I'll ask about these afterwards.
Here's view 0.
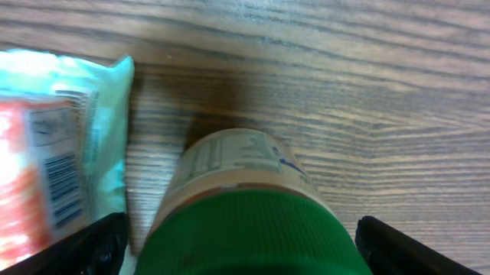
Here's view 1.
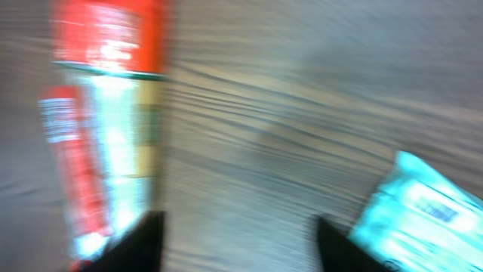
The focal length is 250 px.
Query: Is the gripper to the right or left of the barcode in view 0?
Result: right
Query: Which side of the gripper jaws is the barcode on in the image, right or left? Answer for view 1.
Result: right
